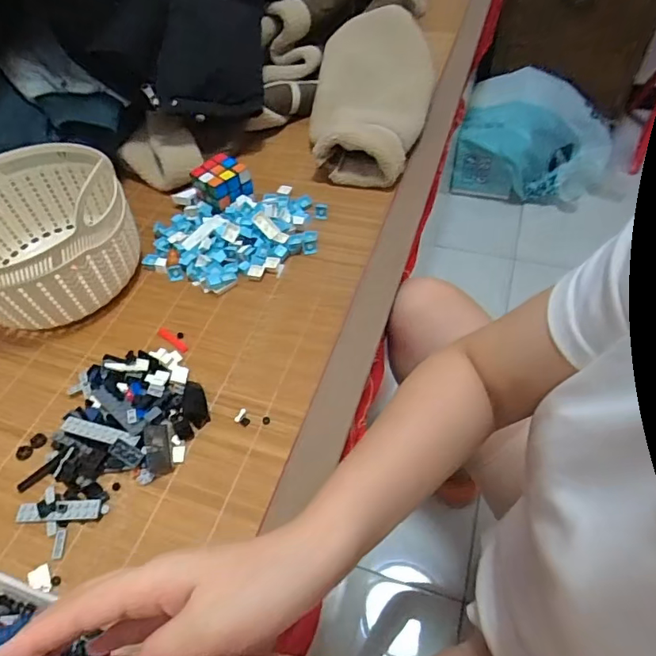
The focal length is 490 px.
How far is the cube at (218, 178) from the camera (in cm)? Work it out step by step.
Edge pixels: (197, 193), (246, 167)
True size ≈ 7.7 cm
Apparent size = sqrt((246 - 197)^2 + (193 - 167)^2) = 55 px
Distance = focal length * true size / apparent size = 490 * 7.7 / 55 = 68.6 cm
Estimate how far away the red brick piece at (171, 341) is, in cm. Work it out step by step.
Edge pixels: (159, 329), (187, 350)
True size ≈ 4.1 cm
Apparent size = sqrt((187 - 159)^2 + (350 - 329)^2) = 35 px
Distance = focal length * true size / apparent size = 490 * 4.1 / 35 = 57.4 cm
